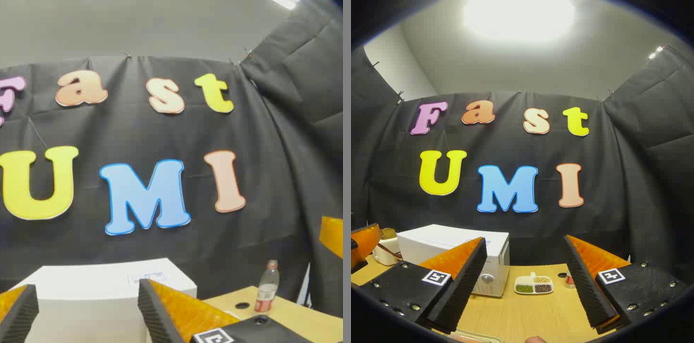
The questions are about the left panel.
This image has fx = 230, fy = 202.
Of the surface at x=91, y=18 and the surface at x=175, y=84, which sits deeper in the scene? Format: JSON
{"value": "surface at x=91, y=18"}
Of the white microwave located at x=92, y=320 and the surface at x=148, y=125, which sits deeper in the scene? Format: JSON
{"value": "surface at x=148, y=125"}
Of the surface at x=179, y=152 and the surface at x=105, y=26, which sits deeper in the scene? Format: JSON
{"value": "surface at x=105, y=26"}
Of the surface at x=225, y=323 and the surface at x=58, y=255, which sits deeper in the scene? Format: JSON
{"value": "surface at x=58, y=255"}
